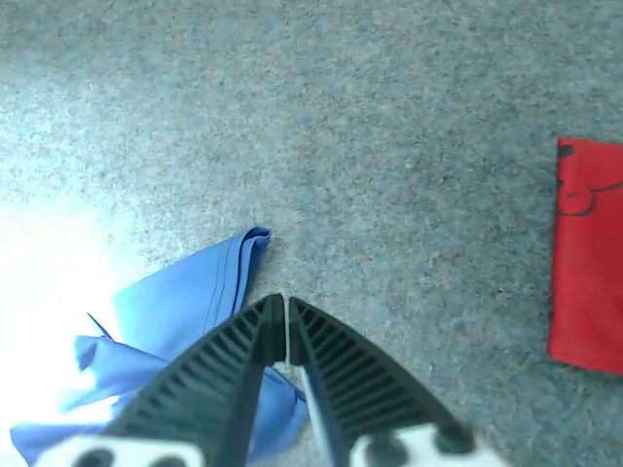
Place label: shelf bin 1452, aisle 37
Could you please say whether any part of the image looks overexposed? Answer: Yes, the left side is washed out.
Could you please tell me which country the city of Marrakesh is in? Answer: Marrakesh is in Morocco.
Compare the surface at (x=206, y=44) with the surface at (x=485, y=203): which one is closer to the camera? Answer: The surface at (x=485, y=203)
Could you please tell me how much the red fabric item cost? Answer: Sorry, the photo can't show its price.
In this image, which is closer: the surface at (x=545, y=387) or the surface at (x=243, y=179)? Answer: The surface at (x=545, y=387)
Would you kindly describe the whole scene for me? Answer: A dark two-fingered gripper reaches in from the bottom edge over a speckled grey surface. Rumpled blue fabric lies beneath and beside it on the left, and a red piece of fabric with dark markings is partly visible at the right edge.
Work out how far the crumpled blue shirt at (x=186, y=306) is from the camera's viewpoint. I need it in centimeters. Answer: 32.2 cm
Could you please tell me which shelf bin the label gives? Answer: Shelf bin 1452.
